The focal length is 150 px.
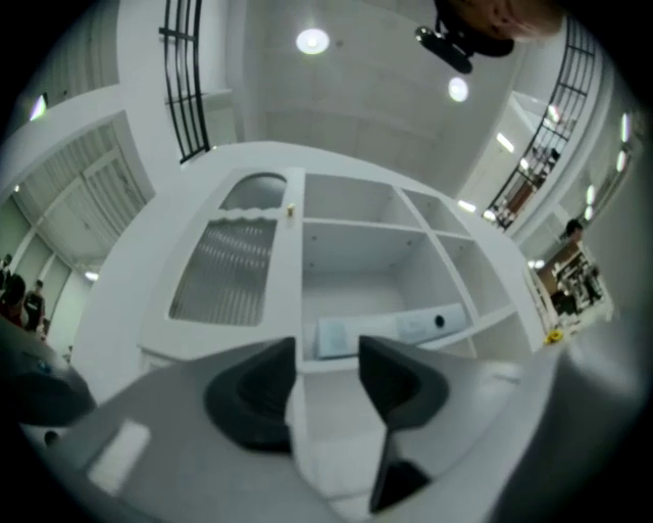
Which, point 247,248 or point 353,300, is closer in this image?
point 247,248

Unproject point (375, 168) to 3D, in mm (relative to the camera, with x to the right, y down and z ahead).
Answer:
(518, -1024, 1476)

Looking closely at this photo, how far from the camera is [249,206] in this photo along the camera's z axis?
38.7 cm

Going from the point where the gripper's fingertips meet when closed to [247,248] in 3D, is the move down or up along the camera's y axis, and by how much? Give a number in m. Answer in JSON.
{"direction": "up", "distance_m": 0.082}

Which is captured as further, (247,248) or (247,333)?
(247,248)

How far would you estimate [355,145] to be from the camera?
3688 mm

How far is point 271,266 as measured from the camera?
0.876 ft

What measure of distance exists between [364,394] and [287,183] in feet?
2.234

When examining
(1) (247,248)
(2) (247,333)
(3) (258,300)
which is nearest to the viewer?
(2) (247,333)

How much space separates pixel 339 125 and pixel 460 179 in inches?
179.68

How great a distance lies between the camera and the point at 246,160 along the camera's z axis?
1210 mm

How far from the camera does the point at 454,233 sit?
0.577 m

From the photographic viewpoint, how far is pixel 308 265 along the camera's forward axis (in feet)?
1.699

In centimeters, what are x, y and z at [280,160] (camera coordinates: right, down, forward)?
(-44.4, -94.2, 124.1)

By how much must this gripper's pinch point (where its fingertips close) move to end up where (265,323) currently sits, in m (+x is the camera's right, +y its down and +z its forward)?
(-0.098, 0.035, 0.097)

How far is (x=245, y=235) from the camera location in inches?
12.53

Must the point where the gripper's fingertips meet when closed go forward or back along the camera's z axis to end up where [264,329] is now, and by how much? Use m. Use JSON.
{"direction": "forward", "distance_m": 0.091}

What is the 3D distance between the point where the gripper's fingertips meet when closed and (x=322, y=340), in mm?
123

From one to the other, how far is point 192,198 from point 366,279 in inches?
45.51

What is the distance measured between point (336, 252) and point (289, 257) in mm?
222

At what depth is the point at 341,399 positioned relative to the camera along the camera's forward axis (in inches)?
13.03

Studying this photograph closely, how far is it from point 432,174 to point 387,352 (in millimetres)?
6208

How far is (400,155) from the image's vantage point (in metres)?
3.859

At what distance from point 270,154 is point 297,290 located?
1703mm

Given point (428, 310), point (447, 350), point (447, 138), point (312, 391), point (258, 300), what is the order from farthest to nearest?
1. point (447, 138)
2. point (447, 350)
3. point (312, 391)
4. point (428, 310)
5. point (258, 300)

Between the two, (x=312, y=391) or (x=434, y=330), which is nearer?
(x=434, y=330)

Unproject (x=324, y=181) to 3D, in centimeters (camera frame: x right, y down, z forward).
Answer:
(-1.3, -33.5, 59.1)
